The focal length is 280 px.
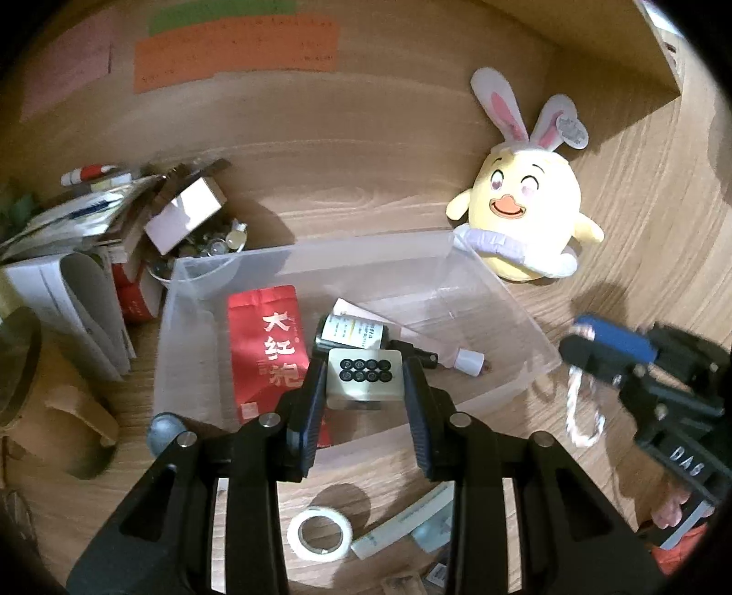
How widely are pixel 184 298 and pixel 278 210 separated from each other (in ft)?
0.546

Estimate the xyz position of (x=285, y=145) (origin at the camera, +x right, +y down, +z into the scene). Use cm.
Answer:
(-8.5, -15.9, 25.9)

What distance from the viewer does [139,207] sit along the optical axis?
7.12 inches

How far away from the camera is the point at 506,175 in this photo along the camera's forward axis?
0.279 meters

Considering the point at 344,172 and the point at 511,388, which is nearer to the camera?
the point at 511,388

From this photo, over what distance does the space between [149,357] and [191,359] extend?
0.271 ft

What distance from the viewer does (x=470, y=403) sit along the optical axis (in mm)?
136

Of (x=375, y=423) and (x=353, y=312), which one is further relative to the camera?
(x=353, y=312)

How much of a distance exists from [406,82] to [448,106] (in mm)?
66

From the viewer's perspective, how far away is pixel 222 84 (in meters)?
0.186

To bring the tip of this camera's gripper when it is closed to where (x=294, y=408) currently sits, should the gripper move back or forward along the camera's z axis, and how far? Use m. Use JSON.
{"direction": "back", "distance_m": 0.046}

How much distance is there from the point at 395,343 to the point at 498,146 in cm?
28.5

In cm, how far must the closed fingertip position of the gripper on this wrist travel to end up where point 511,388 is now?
9.2

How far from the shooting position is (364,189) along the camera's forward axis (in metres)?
0.331

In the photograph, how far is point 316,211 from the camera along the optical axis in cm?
32.8

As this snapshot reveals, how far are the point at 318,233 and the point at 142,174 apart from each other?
0.753 feet

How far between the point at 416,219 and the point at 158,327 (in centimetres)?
35.4

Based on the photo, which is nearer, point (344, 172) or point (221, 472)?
point (221, 472)

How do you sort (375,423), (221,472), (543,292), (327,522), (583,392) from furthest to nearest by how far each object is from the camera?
(543,292) → (583,392) → (375,423) → (327,522) → (221,472)

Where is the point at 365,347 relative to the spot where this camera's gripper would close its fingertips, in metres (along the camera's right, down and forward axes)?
(0.000, 0.001, 0.065)

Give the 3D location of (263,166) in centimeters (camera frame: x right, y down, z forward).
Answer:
(-11.0, -13.9, 26.5)

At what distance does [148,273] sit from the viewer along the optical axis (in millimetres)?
210

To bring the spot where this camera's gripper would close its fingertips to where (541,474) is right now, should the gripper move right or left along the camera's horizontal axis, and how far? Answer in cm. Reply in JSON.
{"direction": "right", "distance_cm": 4.5}

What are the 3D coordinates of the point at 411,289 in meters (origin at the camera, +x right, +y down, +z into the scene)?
(0.050, -0.007, 0.301)

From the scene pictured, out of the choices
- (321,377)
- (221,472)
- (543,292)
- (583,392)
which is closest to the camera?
(221,472)

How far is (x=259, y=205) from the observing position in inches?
11.60

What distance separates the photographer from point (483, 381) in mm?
230
